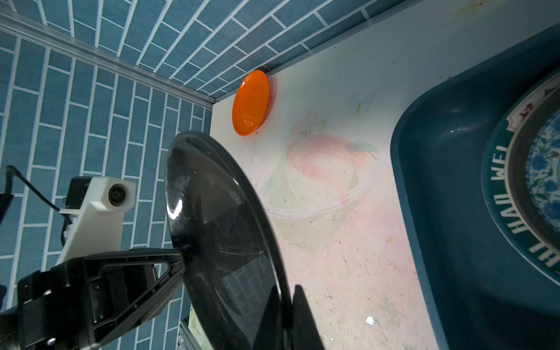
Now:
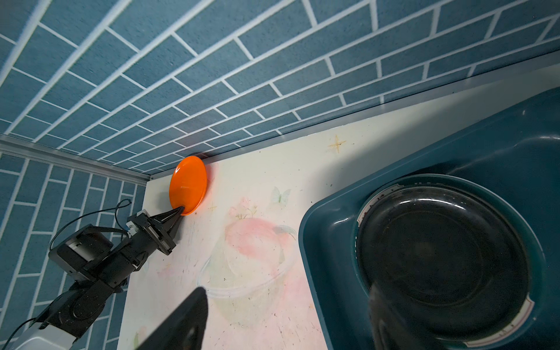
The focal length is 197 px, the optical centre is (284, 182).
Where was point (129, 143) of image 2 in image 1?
[192, 51]
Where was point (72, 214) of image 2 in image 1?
[155, 131]
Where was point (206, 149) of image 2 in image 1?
[268, 57]
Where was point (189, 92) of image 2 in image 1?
out of view
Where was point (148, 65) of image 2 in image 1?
out of view
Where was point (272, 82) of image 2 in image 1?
out of view
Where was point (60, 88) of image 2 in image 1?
out of view
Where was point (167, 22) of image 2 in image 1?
out of view
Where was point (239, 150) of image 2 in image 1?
[306, 54]
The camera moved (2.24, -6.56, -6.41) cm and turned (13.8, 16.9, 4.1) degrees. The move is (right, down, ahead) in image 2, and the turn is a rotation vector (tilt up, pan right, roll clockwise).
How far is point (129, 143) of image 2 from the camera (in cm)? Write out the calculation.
Match in image 1: (192, 51)
Lens distortion: small, but non-square pixels can throw off triangulation
Depth ≈ 49.9 cm
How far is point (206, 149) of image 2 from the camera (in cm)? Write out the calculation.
Match in image 1: (268, 57)
Lens distortion: small, but non-square pixels can throw off triangulation
Depth ≈ 53.7 cm
